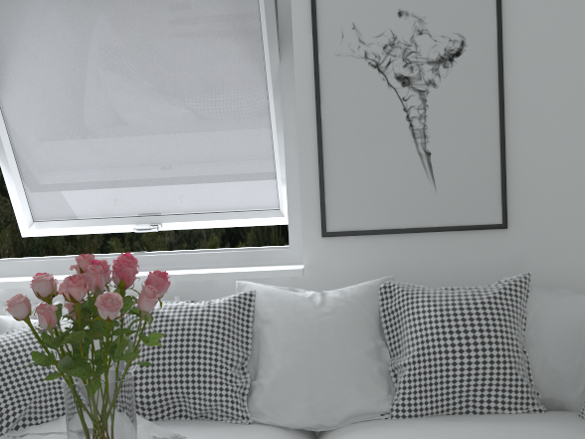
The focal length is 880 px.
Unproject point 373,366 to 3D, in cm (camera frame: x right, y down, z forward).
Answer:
(27, 50, 297)

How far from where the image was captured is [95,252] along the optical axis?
8043 mm

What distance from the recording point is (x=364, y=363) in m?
2.97

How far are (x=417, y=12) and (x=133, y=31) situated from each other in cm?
114

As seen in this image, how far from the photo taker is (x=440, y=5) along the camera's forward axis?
3.44 metres

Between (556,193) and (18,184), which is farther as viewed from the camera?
(18,184)

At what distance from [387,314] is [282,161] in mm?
1041

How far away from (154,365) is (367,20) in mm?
1547

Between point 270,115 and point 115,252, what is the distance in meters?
4.56

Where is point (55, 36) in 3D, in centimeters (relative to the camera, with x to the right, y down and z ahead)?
(-97, -75, 364)

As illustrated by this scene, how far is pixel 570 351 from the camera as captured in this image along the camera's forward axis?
2942mm

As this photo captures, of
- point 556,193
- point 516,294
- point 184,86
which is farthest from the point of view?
point 184,86

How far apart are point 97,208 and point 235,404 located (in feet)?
4.93

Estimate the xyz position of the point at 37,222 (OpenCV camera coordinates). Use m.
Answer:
(-1.20, 0.01, 4.13)

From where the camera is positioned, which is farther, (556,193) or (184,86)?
(184,86)

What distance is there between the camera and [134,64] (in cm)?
369

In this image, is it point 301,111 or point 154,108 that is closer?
point 301,111

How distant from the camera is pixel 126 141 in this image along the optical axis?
153 inches

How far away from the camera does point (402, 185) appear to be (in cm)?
348

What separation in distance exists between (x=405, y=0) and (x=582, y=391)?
1.59m

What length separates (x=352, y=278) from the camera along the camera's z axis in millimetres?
3513

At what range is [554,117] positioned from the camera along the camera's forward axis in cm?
344

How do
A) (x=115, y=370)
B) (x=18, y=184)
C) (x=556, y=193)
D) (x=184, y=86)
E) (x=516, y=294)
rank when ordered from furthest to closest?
(x=18, y=184) > (x=184, y=86) > (x=556, y=193) > (x=516, y=294) > (x=115, y=370)
